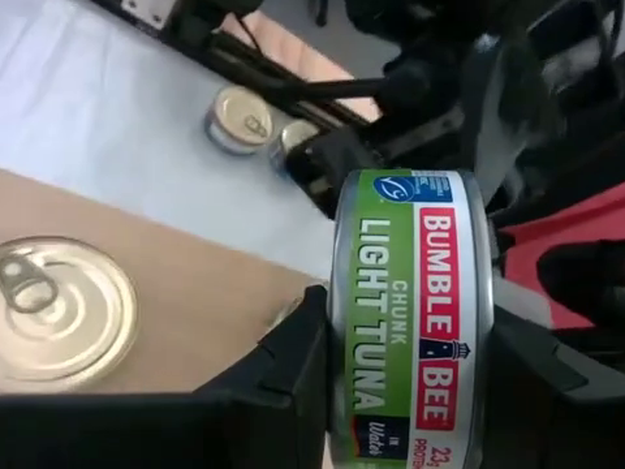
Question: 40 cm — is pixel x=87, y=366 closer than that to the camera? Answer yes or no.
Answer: Yes

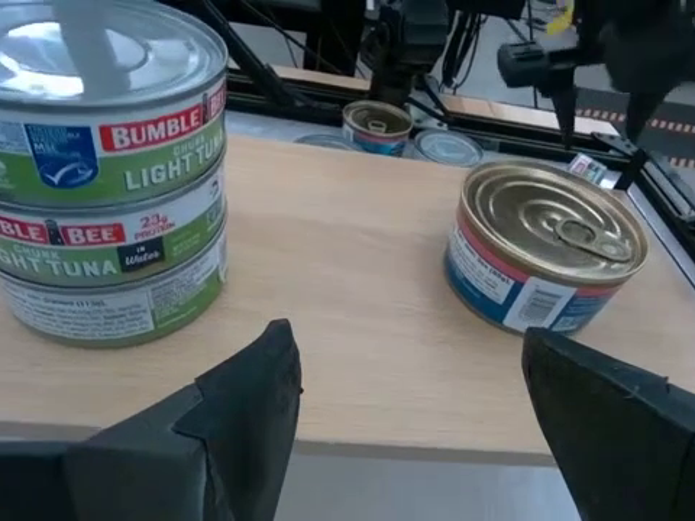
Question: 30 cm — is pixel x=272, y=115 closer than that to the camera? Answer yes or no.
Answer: No

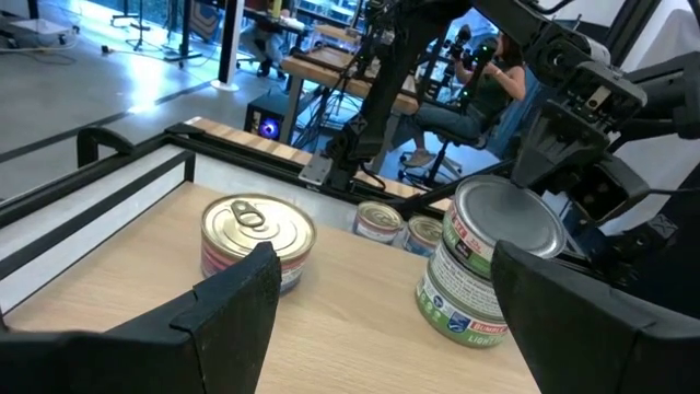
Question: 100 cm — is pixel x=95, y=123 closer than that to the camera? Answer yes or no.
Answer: No

